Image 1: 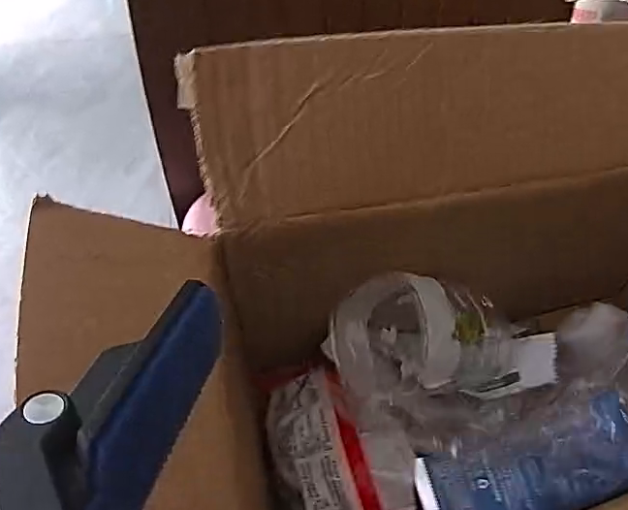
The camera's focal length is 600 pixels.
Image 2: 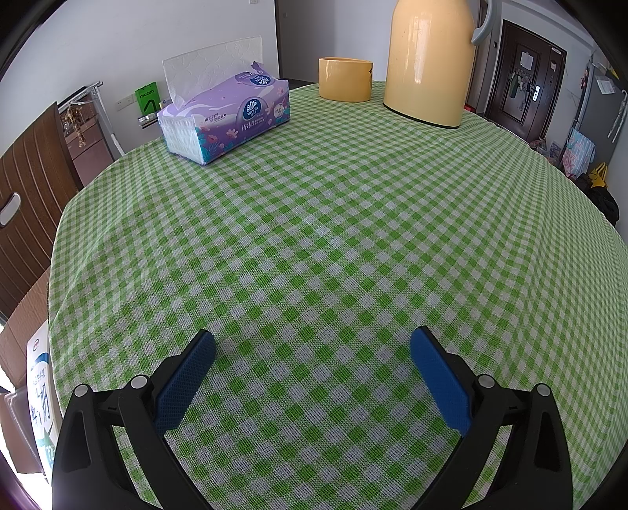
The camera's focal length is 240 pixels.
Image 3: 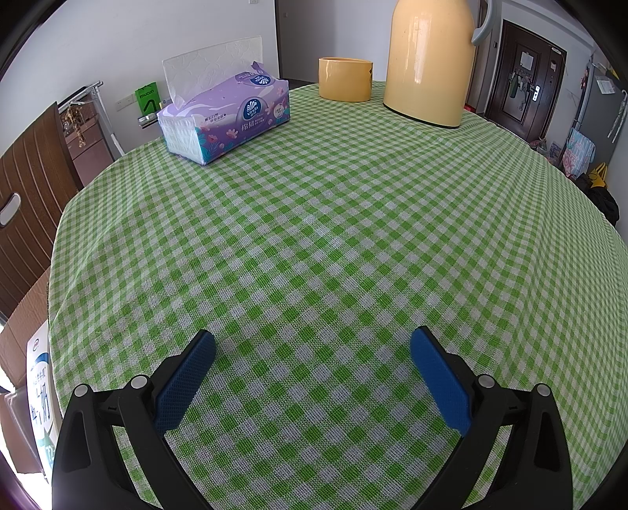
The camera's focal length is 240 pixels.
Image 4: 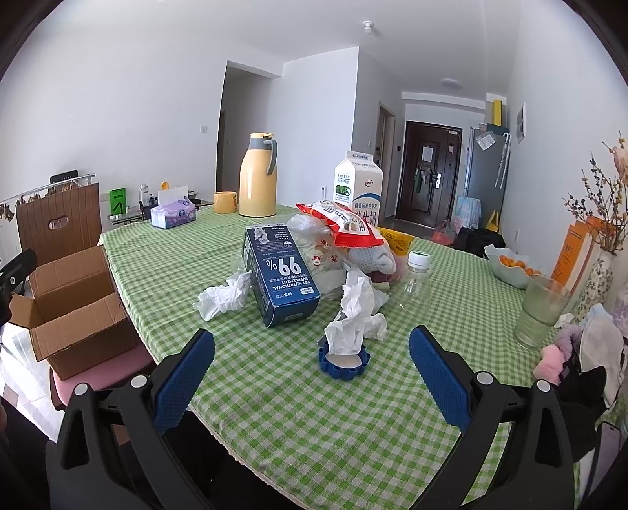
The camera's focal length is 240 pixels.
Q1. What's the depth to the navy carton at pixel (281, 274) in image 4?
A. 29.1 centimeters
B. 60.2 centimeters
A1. A.

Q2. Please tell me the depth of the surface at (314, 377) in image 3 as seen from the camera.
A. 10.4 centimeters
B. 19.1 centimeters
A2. A.

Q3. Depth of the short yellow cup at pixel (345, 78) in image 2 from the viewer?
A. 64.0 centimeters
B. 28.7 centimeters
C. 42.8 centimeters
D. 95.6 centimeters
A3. B.

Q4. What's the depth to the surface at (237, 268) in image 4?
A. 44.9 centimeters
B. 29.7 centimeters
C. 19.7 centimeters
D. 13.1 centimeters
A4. A.

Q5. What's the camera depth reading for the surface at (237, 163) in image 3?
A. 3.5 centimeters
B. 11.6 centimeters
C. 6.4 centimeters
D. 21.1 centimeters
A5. D.

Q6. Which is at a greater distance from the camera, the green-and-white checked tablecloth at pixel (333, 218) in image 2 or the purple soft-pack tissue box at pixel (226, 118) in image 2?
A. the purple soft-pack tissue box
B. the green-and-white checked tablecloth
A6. A.

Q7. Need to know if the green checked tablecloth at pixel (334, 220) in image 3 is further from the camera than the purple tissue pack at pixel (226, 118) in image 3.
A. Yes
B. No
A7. B.

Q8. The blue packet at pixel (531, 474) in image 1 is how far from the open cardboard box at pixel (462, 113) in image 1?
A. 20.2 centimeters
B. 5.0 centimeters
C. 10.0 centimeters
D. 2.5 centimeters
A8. A.

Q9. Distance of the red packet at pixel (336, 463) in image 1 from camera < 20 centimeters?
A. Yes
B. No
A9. B.

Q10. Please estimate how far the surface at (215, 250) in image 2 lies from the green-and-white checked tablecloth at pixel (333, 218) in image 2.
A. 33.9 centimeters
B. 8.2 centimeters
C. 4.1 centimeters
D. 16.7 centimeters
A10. B.

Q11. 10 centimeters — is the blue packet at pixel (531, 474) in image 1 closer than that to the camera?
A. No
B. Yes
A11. A.

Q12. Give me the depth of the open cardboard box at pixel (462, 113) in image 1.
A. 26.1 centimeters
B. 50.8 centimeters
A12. A.

